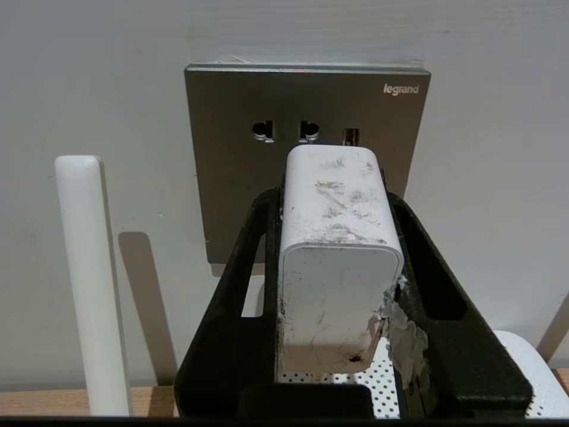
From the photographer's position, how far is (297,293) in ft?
0.323

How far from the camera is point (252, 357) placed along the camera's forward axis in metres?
0.071

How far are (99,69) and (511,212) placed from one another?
184mm

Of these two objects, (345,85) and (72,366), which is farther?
(72,366)

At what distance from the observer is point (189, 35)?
0.133 m

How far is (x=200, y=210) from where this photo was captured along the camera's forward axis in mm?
169

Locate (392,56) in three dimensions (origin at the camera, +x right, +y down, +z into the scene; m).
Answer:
(0.039, -0.057, 0.139)

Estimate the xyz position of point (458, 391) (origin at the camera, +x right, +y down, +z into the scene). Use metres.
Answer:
(0.029, 0.030, 0.063)

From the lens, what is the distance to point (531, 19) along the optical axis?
0.135 metres

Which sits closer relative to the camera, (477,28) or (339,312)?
(339,312)

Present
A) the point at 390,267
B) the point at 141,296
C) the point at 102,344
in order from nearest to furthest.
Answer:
the point at 390,267
the point at 102,344
the point at 141,296

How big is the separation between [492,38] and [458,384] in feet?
0.417

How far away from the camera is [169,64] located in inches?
5.42

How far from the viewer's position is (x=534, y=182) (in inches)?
6.70

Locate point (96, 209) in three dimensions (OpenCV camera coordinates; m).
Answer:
(-0.060, -0.001, 0.124)

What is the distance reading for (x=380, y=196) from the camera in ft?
0.344

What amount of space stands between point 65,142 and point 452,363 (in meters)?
0.152

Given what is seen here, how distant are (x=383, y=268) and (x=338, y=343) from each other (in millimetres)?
29

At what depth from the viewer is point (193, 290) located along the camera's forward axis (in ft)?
0.631

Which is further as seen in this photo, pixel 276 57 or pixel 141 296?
pixel 141 296

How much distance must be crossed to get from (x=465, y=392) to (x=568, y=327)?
0.711 feet

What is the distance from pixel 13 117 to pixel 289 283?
124mm

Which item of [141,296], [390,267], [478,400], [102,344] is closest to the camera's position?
[478,400]
